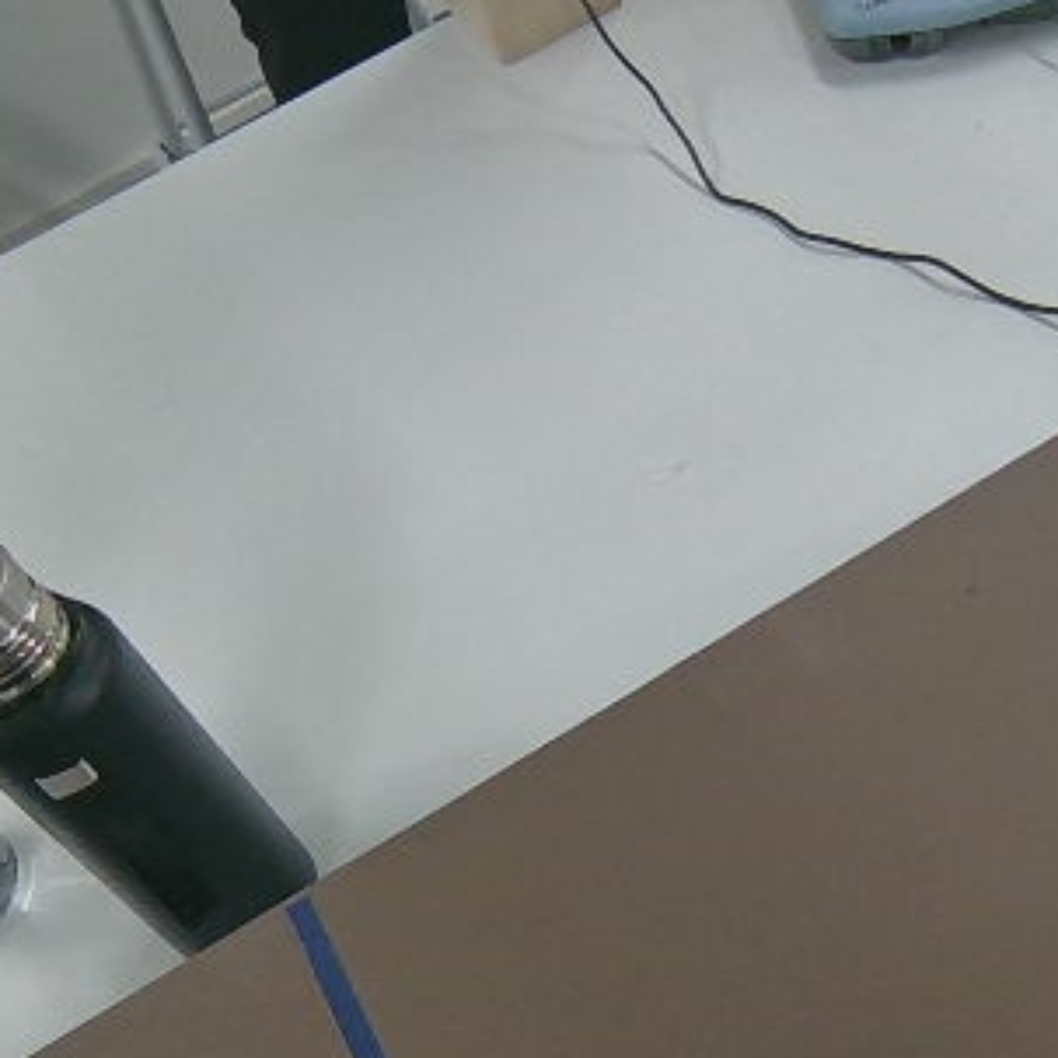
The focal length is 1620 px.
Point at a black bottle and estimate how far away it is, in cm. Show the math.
Position in the image: (43, 696)
Edge pixels: (17, 801), (158, 681)
Span in pixels = √((158 - 17)² + (801 - 681)²) = 185 px
Real span ≈ 6.6 cm
Depth = focal length × real span / span in pixels = 1620 × 6.6 / 185 = 57.8 cm
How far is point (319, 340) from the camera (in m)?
0.959
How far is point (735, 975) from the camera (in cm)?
54.9
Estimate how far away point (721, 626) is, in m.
0.772
